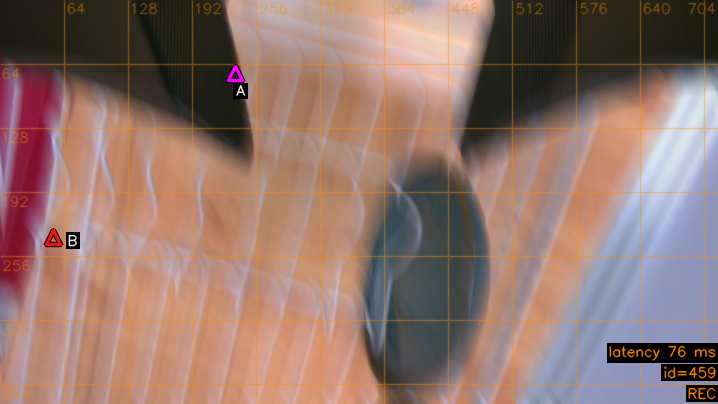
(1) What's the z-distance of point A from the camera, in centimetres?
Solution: 12.8 centimetres
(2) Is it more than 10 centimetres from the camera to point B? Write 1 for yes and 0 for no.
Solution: 1
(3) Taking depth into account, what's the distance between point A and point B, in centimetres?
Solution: 28.9 centimetres
